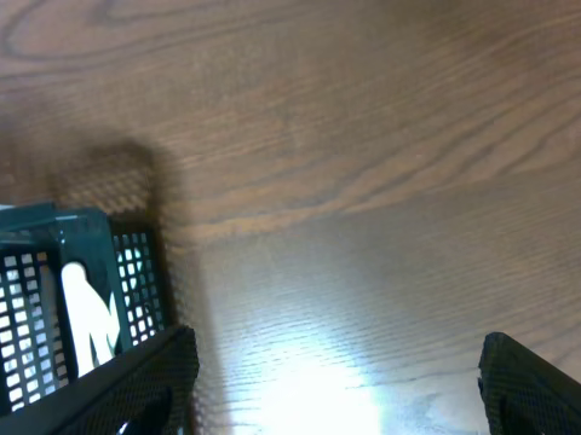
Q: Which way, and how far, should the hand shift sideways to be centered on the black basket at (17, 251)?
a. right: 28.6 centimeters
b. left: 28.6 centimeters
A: b
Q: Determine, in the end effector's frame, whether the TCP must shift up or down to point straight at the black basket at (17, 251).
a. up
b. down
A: b
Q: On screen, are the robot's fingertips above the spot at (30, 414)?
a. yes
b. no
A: a
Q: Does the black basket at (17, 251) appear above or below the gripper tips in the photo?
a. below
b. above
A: b
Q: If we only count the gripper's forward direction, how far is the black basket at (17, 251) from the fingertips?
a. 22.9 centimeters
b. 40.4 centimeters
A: a
